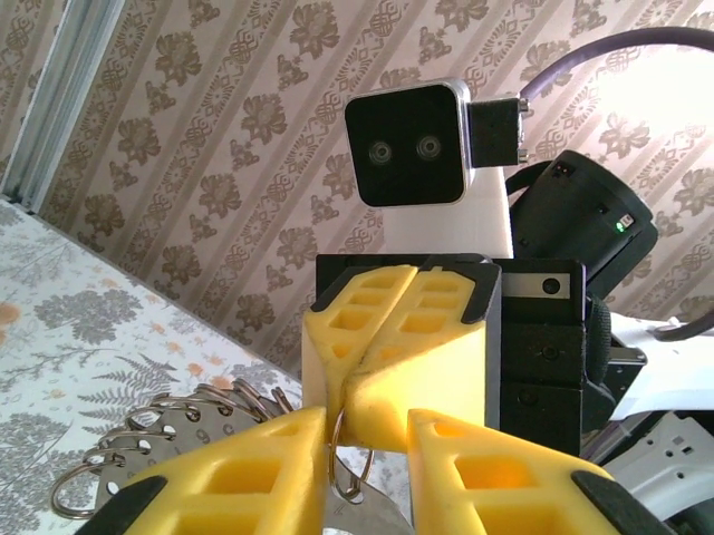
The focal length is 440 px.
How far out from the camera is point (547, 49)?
56.2 cm

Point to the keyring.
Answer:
[347, 453]

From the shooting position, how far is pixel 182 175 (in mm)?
651

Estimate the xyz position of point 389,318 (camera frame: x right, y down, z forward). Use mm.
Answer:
(8, 13, 113)

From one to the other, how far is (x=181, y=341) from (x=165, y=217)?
20.8cm

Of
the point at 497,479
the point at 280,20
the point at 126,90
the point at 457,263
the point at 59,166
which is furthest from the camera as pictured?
the point at 59,166

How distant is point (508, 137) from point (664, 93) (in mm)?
575

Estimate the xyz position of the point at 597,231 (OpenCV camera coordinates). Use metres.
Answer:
(0.113, -0.018, 0.207)

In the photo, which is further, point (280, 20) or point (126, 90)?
point (126, 90)

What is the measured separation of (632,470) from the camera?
0.395 meters

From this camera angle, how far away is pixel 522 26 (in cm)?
55.5

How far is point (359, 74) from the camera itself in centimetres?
58.8

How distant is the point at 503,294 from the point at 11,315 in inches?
20.70

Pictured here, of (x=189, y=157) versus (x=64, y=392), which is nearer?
(x=64, y=392)

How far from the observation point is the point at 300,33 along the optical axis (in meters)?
0.576

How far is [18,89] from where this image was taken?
567mm

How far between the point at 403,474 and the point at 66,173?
2.250 ft

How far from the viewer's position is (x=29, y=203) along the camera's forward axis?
0.668 metres
